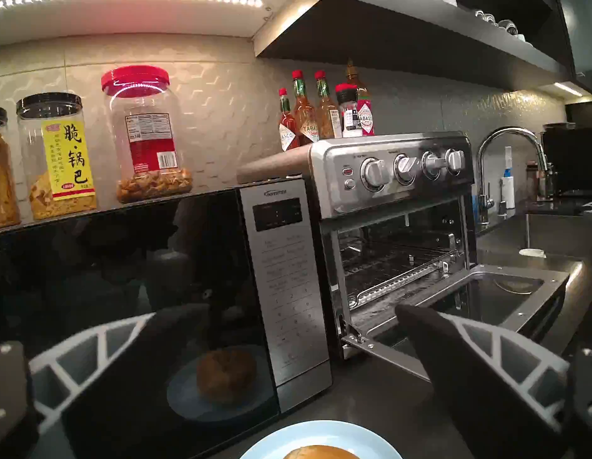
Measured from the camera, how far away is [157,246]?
285mm

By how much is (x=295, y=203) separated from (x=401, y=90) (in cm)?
87.1

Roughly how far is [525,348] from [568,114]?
309.4 cm

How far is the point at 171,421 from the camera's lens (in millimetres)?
304

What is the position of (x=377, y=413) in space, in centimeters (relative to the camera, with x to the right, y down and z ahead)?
(10.4, 23.4, 36.7)

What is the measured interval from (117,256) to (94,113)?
460 mm

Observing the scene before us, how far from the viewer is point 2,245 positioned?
0.700ft

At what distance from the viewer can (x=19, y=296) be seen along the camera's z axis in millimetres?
224

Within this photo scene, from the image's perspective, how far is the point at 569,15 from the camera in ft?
3.83

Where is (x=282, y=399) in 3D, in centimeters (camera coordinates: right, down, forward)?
(-1.7, 21.6, 37.5)

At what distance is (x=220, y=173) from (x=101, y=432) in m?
0.56

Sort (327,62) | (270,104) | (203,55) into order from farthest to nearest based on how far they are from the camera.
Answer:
1. (327,62)
2. (270,104)
3. (203,55)

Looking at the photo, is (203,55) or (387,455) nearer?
(387,455)

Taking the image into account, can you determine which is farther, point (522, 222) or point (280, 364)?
point (522, 222)

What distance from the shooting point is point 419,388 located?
0.40m

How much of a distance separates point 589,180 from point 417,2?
4.827ft

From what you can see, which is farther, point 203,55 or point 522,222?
point 522,222

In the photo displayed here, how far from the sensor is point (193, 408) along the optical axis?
1.036 feet

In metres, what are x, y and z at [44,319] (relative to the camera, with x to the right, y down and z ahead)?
(-0.220, 0.079, 0.236)

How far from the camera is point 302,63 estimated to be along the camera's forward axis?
79.8cm

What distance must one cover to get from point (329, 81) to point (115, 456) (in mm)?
927

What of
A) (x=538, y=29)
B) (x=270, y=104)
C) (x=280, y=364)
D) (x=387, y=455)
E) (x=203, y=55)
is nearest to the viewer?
(x=387, y=455)

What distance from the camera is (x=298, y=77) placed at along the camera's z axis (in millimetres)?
637
